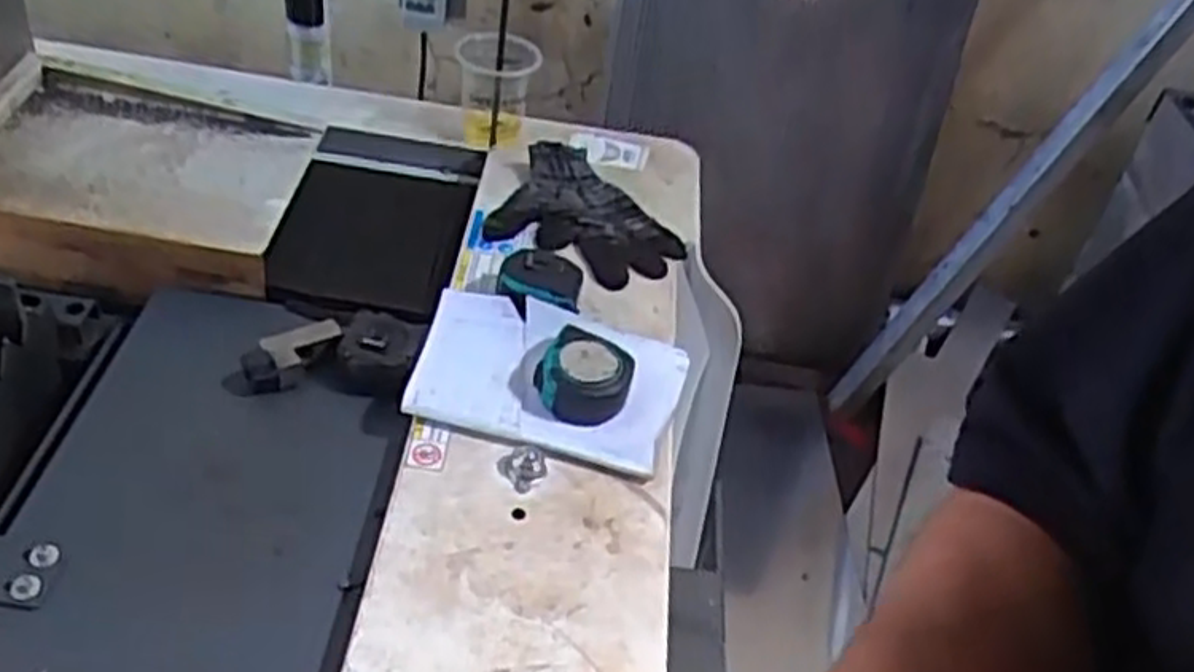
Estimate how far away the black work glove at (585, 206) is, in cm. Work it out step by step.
Edges: (517, 188), (687, 257)
True span ~ 18.3 cm
Span in pixels = sqrt((687 - 517)**2 + (257 - 188)**2) = 183 px
Focal length ~ 1060 px
Distance from the camera = focal length * true span / span in pixels = 1060 * 18.3 / 183 = 106.0 cm
